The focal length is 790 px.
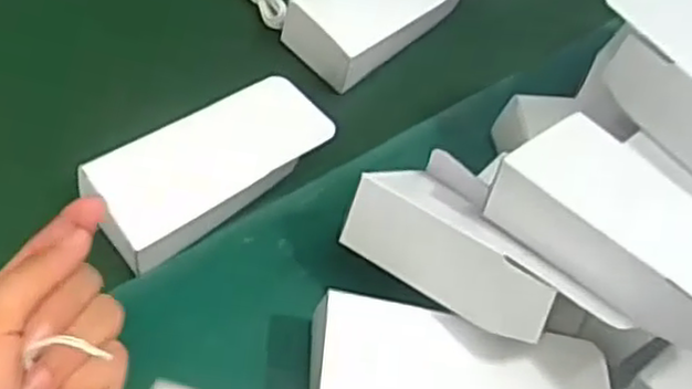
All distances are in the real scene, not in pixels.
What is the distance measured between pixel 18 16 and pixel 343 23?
0.25 metres

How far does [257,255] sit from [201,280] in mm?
36

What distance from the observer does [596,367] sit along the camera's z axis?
1.404 feet

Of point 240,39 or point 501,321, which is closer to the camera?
point 501,321

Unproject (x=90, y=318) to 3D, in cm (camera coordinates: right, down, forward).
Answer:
(-9.9, 4.8, 29.9)

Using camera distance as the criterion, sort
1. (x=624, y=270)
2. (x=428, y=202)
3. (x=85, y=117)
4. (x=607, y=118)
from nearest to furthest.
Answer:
(x=624, y=270) < (x=428, y=202) < (x=607, y=118) < (x=85, y=117)

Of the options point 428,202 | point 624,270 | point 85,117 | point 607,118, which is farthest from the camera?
point 85,117

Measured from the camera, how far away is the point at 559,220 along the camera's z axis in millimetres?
391

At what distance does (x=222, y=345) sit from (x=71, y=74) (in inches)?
10.46

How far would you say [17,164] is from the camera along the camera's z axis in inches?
22.14

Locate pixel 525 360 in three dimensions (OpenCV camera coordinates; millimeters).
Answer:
(87, 81, 416)

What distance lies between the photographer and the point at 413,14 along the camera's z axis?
0.55m

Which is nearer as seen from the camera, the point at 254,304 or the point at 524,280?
the point at 524,280

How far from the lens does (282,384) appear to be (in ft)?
1.41

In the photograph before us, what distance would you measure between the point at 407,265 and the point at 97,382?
0.597ft

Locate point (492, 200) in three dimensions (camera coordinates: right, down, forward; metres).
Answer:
(0.073, 0.002, 0.417)

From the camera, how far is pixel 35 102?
56.9 cm

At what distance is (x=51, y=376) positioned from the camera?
28.2 centimetres

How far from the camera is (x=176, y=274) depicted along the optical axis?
0.46m

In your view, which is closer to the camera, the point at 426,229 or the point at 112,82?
the point at 426,229

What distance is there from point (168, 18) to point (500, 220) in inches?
12.18

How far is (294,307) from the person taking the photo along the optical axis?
17.85 inches

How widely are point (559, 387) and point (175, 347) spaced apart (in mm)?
197
